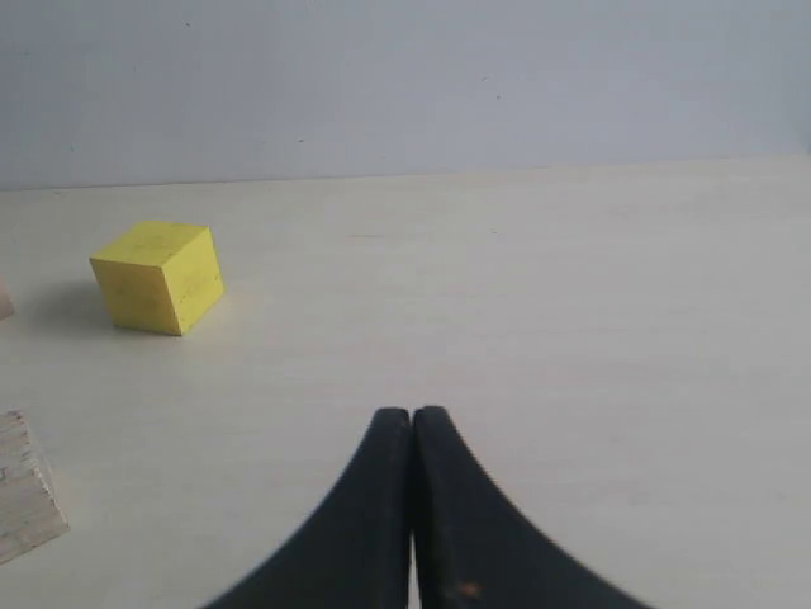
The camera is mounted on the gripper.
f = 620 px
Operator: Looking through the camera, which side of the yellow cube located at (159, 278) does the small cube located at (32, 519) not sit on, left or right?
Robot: right
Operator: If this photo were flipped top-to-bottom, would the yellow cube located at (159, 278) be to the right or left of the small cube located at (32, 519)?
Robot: right
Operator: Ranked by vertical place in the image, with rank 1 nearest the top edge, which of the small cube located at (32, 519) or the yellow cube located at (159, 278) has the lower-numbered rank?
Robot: the yellow cube
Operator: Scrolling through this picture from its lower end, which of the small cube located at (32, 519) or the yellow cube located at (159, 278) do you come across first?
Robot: the small cube
